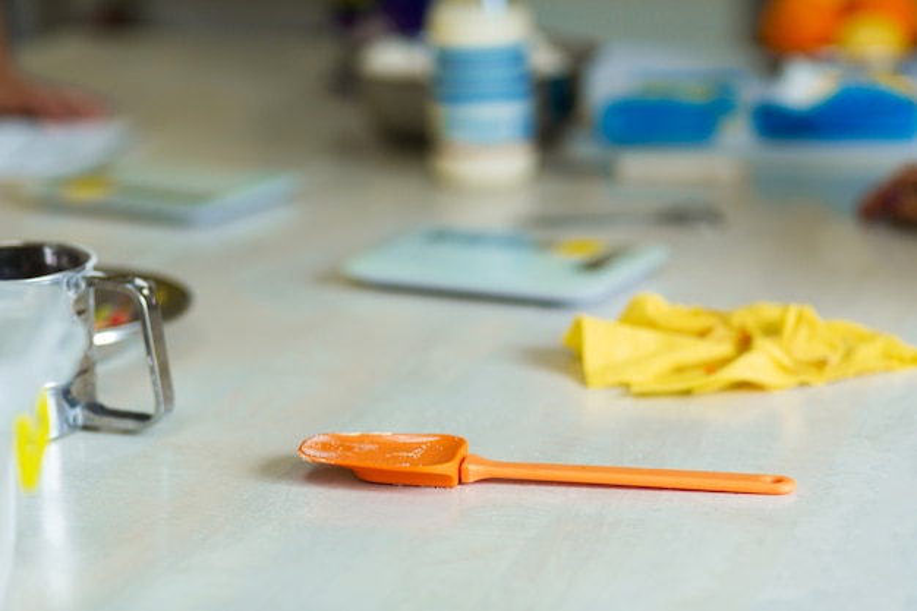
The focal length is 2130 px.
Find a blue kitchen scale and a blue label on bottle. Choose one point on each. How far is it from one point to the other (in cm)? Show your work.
Blue kitchen scale: pixel (506, 265), depth ≈ 148.2 cm
Blue label on bottle: pixel (484, 94), depth ≈ 172.0 cm
Gap across the image ≈ 14.3 cm
Depth gap = 172.0 - 148.2 = 23.8 cm
Distance = sqrt(gap across the image^2 + depth gap^2) = sqrt(14.3^2 + 23.8^2) = 27.8 cm
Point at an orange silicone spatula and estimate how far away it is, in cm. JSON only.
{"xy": [475, 468], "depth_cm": 110.9}
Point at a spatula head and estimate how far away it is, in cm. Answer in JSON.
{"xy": [391, 456], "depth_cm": 111.5}
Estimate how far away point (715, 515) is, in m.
1.07
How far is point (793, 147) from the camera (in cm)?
189.9
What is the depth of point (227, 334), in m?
1.37
